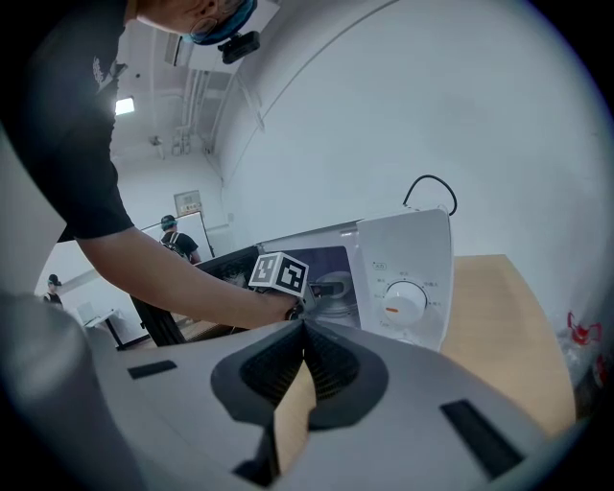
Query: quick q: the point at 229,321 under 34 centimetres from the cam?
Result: Yes.
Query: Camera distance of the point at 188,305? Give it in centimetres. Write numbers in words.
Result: Sixteen centimetres.
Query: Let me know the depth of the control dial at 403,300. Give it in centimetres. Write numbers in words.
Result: Ten centimetres.
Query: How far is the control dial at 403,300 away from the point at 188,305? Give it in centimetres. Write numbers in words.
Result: Twenty-six centimetres.
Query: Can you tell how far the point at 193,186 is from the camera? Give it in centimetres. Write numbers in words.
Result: Two hundred centimetres.
